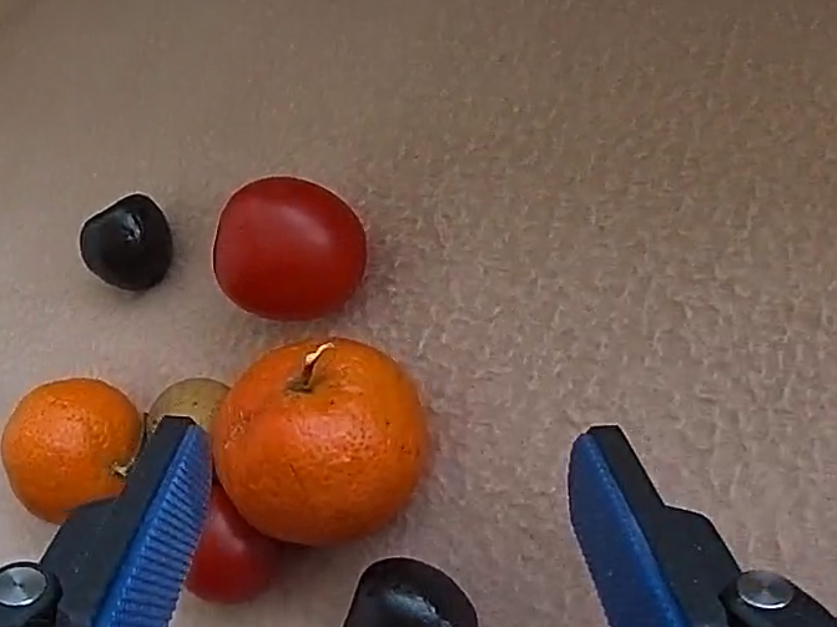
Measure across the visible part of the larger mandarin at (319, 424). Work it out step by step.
Real span: about 3.9 cm
Edge pixels: (309, 340), (334, 545)
Span in the image = sqrt((334 - 309)^2 + (545 - 340)^2) = 207 px
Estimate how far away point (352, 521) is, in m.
0.134
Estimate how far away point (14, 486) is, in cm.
16.3
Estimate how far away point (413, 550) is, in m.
0.145
